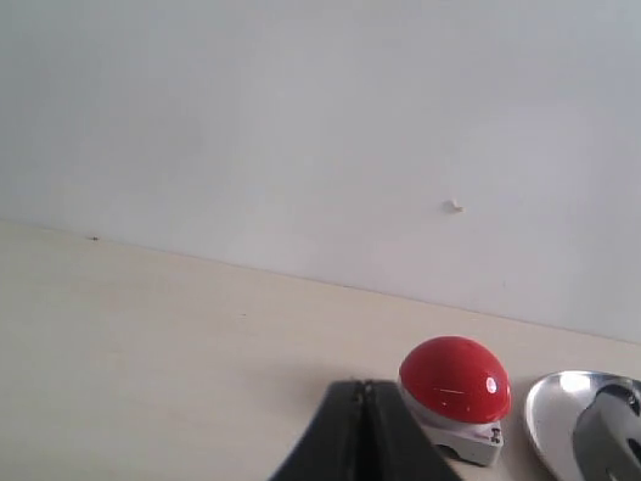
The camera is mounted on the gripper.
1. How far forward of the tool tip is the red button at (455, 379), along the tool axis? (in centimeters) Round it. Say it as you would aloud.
Twenty-nine centimetres
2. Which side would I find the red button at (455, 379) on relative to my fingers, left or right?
Right
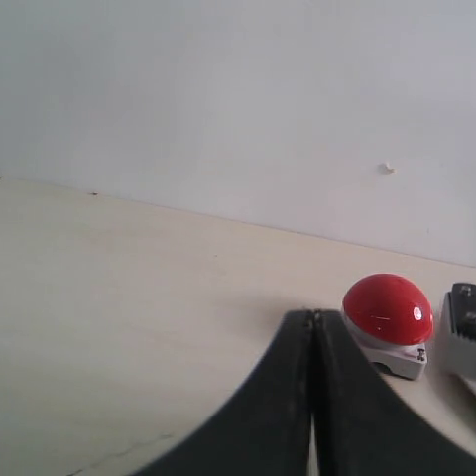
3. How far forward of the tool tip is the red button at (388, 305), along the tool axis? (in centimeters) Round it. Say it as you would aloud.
Twenty-nine centimetres
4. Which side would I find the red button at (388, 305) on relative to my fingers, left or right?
Right
